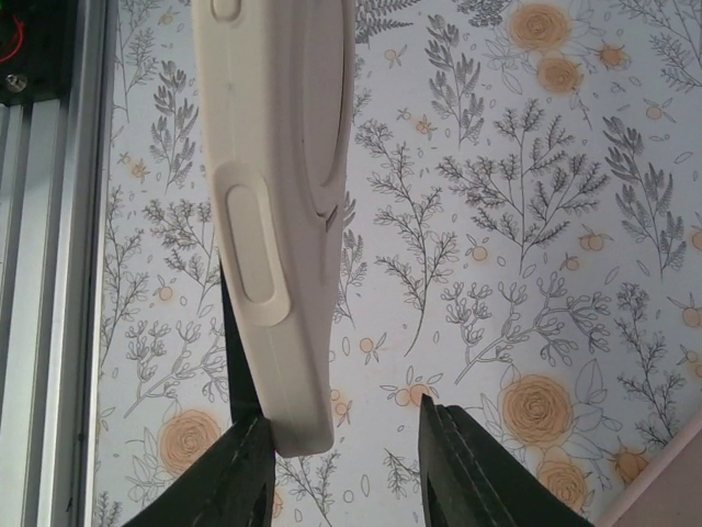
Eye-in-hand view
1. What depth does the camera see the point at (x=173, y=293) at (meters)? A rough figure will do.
0.31 meters
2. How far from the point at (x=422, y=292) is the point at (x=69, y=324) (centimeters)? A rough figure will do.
23 centimeters
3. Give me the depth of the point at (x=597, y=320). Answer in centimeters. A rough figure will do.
27 centimeters
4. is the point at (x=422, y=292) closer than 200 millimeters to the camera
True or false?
False
